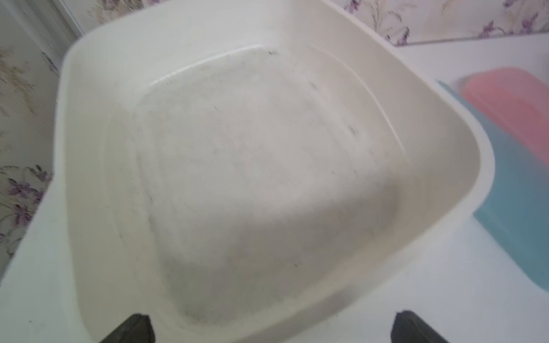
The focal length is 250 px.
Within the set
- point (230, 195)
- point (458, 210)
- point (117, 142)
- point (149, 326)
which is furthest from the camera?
point (117, 142)

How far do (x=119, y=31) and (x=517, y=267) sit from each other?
1.452 feet

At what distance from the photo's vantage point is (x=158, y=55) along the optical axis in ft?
1.131

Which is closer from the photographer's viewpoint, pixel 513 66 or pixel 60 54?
pixel 513 66

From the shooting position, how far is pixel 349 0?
340 mm

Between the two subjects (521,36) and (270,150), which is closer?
(270,150)

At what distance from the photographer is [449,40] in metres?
0.381

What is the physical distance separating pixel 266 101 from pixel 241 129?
5.0 centimetres

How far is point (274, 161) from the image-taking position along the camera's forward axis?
267 mm

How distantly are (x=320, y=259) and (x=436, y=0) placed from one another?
13.99 inches

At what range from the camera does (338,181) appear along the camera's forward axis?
0.247m

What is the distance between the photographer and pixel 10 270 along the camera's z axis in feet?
0.748

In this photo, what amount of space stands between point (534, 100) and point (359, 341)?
287mm

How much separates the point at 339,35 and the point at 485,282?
245 mm

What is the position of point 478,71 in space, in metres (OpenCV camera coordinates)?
(0.252, -0.116, 0.319)

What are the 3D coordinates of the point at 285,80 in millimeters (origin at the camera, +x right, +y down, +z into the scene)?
(14, -112, 339)

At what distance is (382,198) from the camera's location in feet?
0.766

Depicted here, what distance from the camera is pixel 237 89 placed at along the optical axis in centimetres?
33.8

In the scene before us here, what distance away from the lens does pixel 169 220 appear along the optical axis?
240 millimetres

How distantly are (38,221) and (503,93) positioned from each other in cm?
49.6

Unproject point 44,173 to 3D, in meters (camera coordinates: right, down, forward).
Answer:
(-0.306, 0.003, 0.339)

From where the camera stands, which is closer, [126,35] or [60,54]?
[126,35]

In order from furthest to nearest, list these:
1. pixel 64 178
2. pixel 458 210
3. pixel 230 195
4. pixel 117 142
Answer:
1. pixel 117 142
2. pixel 230 195
3. pixel 64 178
4. pixel 458 210
